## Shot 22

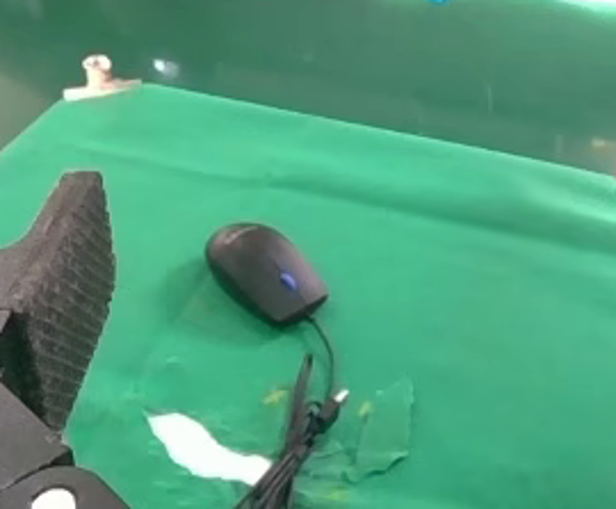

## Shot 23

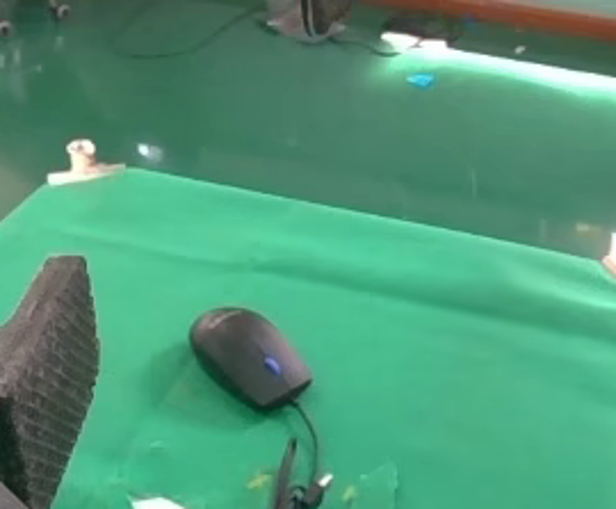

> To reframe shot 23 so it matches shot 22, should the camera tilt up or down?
down
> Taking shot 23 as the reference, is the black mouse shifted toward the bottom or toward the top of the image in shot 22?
toward the top
